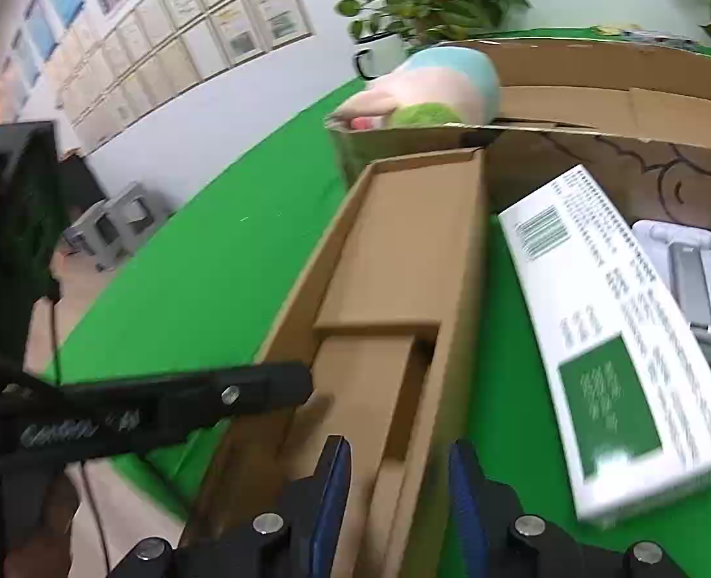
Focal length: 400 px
lens-to-spot at (325, 41) distance (millimetres) ... 1351
the spot at (487, 539) z-depth (millimetres) ... 65
the white phone stand seen at (696, 282) observed depth (millimetres) ... 158
depth at the spot at (183, 201) (millimetres) ... 2533
nearer of the spot at (291, 255) and the spot at (460, 345) ... spot at (460, 345)
distance the spot at (487, 539) to the white phone stand seen at (696, 282) (millimetres) ... 192
the spot at (402, 302) distance from viewpoint (millimetres) ... 171
sensor-to-spot at (616, 219) distance (millimetres) ... 159
